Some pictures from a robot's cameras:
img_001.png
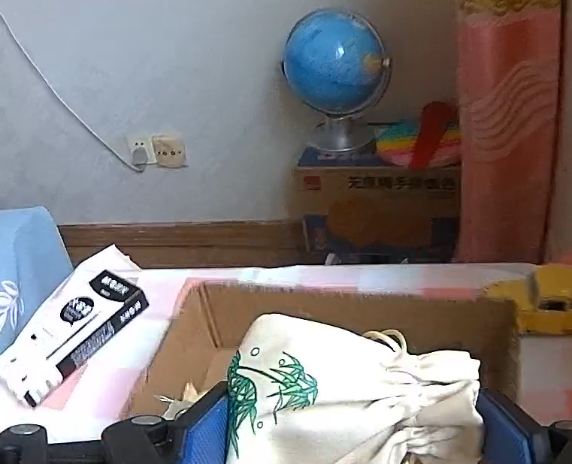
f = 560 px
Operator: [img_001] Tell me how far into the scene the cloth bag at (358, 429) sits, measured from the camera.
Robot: From the lens, the cloth bag at (358, 429) is about 5 inches away.
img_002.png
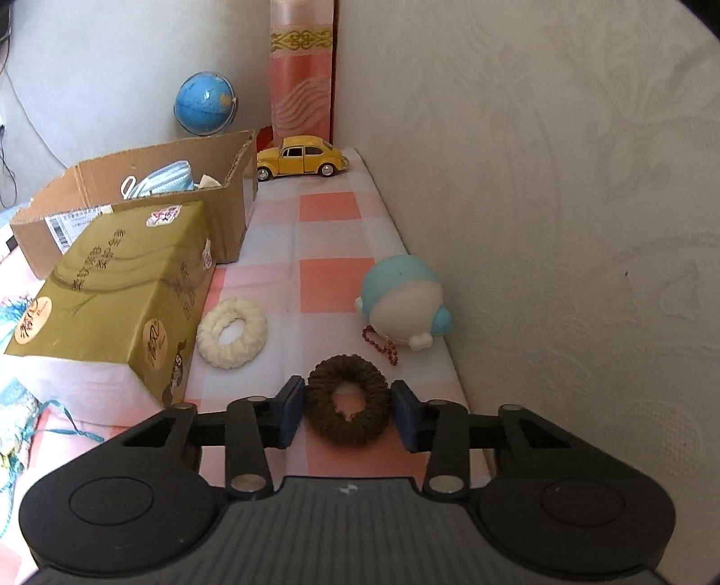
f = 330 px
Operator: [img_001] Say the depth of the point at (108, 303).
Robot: Looking through the camera, the point at (108, 303) is about 20 inches away.
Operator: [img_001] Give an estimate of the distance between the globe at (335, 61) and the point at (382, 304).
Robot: From the globe at (335, 61) to the point at (382, 304) it is 29 inches.
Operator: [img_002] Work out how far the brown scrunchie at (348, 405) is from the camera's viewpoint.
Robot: The camera sees the brown scrunchie at (348, 405) at a depth of 6 inches.
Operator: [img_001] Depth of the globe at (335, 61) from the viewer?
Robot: Measured from the camera, the globe at (335, 61) is 39 inches away.
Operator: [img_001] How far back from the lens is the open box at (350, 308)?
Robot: The open box at (350, 308) sits 15 inches from the camera.
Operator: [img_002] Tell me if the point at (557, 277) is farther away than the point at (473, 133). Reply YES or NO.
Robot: NO.
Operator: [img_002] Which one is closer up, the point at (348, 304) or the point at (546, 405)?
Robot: Between the point at (348, 304) and the point at (546, 405), the one closer to the camera is the point at (546, 405).
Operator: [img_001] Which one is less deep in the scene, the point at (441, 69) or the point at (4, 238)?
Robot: Looking at the point at (441, 69) and the point at (4, 238), the camera sits closer to the point at (4, 238).
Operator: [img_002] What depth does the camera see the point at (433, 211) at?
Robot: In camera coordinates, the point at (433, 211) has a depth of 8 inches.
